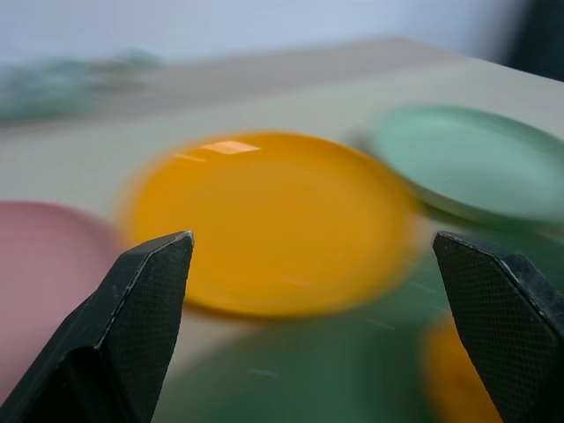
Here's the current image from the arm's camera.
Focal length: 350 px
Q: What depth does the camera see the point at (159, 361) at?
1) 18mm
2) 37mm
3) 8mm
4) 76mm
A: 4)
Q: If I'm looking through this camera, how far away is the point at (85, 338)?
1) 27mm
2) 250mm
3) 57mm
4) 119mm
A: 3)
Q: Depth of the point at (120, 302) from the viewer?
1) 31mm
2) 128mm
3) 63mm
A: 3)
